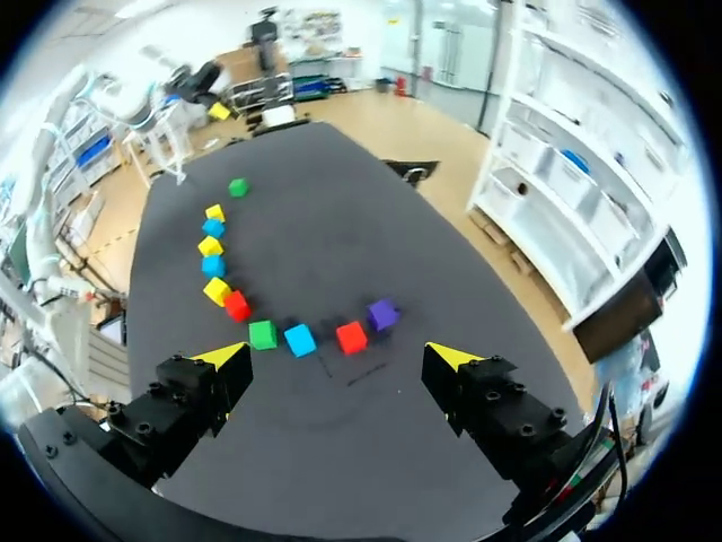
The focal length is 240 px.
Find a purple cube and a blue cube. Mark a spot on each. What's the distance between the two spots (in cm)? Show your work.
Purple cube: at (381, 313), depth ≈ 30.7 cm
Blue cube: at (299, 338), depth ≈ 28.5 cm
Offset across the image ≈ 10.9 cm
Depth offset = 30.7 - 28.5 = 2.2 cm
Distance = √(offset across the image² + depth offset²) = √(10.9² + 2.2²) = 11.1 cm
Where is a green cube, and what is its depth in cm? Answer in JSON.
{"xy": [262, 332], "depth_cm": 28.8}
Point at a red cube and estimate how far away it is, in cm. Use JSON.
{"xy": [352, 335], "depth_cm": 28.9}
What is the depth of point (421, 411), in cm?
25.0
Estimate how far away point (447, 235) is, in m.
0.425
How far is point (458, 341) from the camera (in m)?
0.305
